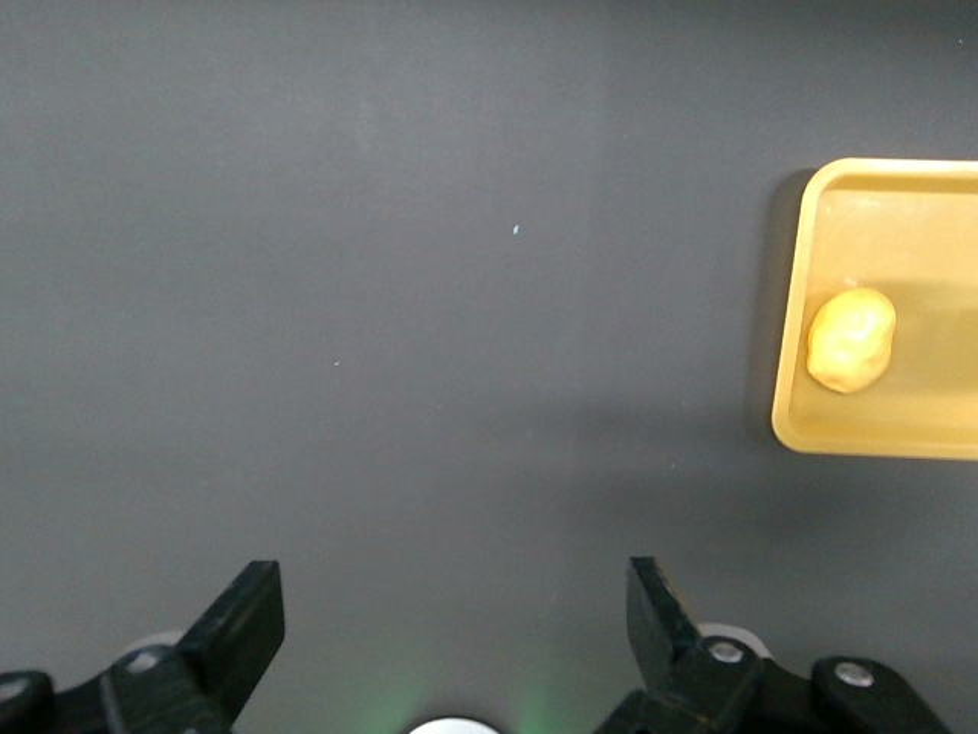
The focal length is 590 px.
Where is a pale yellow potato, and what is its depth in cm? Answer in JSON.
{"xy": [850, 337], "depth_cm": 50.8}
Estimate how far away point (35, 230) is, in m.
0.57
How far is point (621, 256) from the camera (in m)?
0.55
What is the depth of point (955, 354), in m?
0.55
